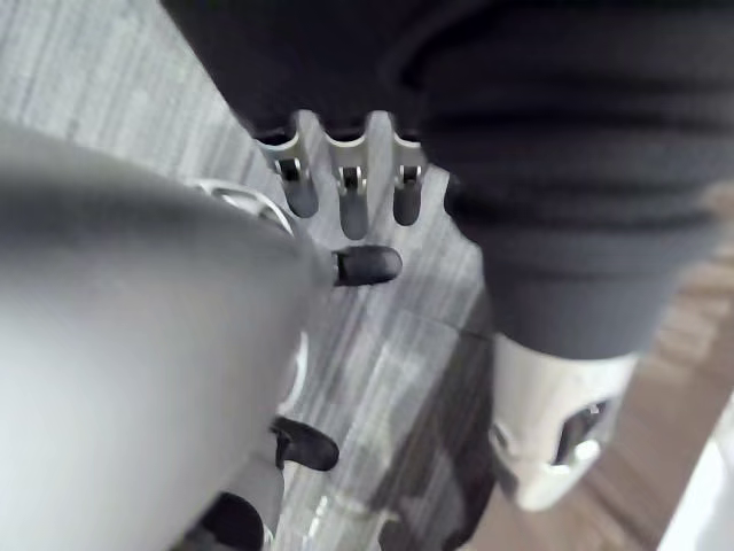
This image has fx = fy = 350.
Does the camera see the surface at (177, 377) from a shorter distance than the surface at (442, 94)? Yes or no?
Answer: No.
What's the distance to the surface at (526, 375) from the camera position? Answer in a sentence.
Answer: The camera's distance to the surface at (526, 375) comes out to 70 millimetres.
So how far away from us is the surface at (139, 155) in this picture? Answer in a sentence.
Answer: The distance between the lens and the surface at (139, 155) is 581 millimetres.
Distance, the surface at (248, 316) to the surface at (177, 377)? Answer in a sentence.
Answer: Measured point to point, the surface at (248, 316) and the surface at (177, 377) are 35 millimetres apart.
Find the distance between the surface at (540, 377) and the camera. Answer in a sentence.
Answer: Seen from the camera, the surface at (540, 377) lies at a depth of 68 millimetres.
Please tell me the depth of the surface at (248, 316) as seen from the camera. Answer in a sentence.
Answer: The surface at (248, 316) appears at a camera distance of 129 millimetres.
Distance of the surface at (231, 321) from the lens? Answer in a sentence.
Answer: The distance between the lens and the surface at (231, 321) is 120 millimetres.
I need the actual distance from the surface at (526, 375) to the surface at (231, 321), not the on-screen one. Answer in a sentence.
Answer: The estimated distance from the surface at (231, 321) to the surface at (526, 375) is 95 millimetres.
